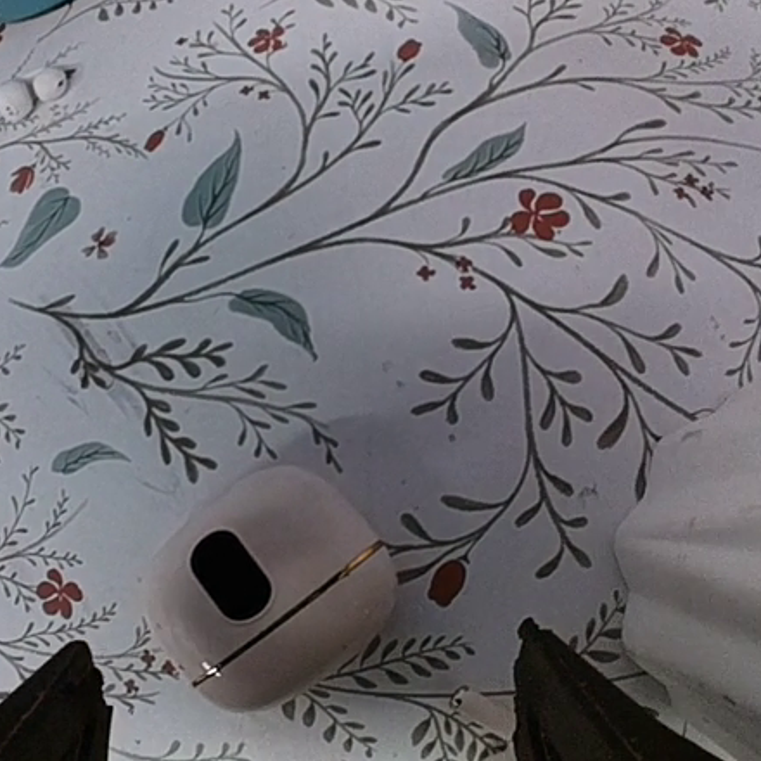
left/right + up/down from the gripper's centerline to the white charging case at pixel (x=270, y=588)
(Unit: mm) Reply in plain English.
Move the gripper 7 mm to the left and 2 mm up.

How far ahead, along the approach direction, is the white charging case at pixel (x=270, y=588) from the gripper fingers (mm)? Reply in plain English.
Approximately 19 mm.

